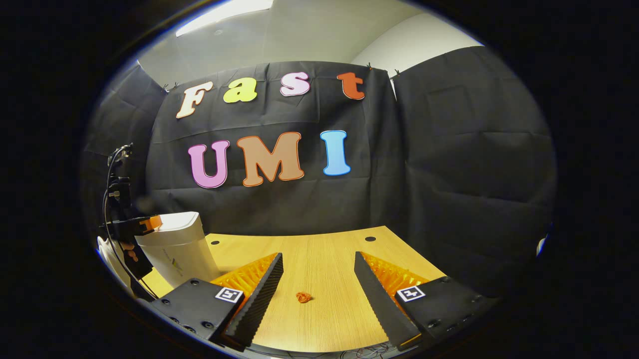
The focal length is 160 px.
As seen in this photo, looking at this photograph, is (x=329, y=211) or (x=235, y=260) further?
(x=329, y=211)

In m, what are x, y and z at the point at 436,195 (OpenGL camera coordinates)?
(0.677, -0.005, -0.755)

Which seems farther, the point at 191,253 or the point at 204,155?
the point at 204,155

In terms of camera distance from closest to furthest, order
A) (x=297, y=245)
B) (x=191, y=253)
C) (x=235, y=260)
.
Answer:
(x=191, y=253), (x=235, y=260), (x=297, y=245)

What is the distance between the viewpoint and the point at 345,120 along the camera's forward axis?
0.849m

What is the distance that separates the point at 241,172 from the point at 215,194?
223mm

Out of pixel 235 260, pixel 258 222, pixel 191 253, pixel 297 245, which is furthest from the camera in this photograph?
pixel 258 222

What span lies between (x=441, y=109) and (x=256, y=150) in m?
1.049

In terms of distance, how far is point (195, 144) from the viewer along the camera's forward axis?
0.764 m

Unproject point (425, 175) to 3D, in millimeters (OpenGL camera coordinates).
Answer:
(645, 129, -820)

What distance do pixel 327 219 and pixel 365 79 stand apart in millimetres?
1082

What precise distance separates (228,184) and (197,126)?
1.634ft

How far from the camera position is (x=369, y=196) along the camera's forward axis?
3.040 ft

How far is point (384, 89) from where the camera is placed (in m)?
0.845

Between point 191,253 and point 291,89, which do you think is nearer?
point 191,253

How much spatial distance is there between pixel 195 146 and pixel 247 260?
79.9 centimetres

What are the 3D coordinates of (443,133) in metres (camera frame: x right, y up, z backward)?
(0.672, 0.368, -0.625)

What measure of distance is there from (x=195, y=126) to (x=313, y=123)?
757 millimetres

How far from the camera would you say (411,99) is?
2.493 ft

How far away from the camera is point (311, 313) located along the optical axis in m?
0.295

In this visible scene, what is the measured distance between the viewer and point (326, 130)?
843mm

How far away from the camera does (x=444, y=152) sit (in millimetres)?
647

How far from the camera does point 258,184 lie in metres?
0.853
